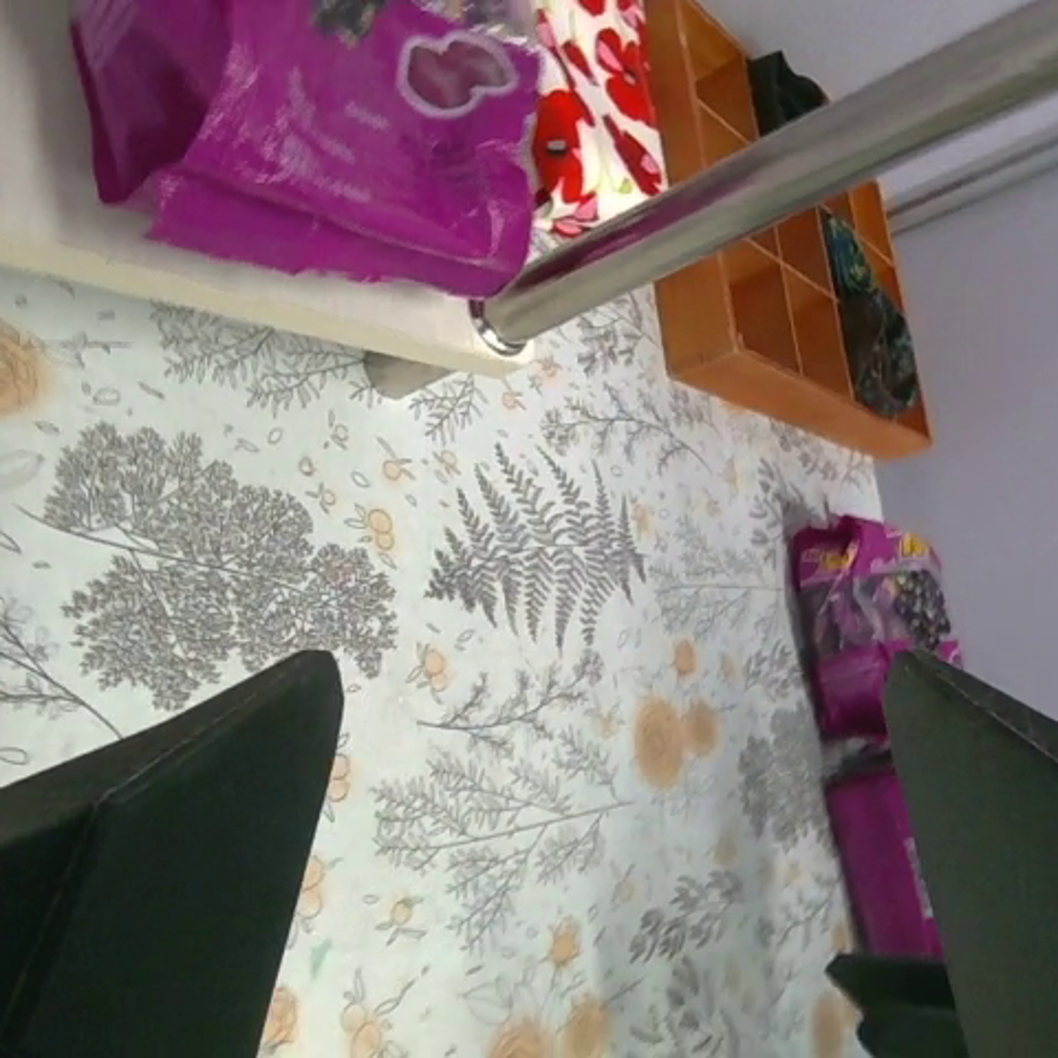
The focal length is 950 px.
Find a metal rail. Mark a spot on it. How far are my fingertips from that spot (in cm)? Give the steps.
Where the fingertips would meet: pixel (616, 659), depth ≈ 14.9 cm
Metal rail: pixel (1056, 42), depth ≈ 23.4 cm
Ahead = object depth - fingertip depth = 23.4 - 14.9 = 8.5 cm
Right of the fingertips ≈ 10.8 cm
Down from the fingertips ≈ -14.2 cm
Distance = √(ahead² + right² + down²) = √(8.5² + 10.8² + (-14.2)²) = 19.8 cm
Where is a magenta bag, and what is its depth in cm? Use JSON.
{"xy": [311, 122], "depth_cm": 22.6}
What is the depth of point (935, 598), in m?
0.666
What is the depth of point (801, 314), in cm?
70.8
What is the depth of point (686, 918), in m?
0.470
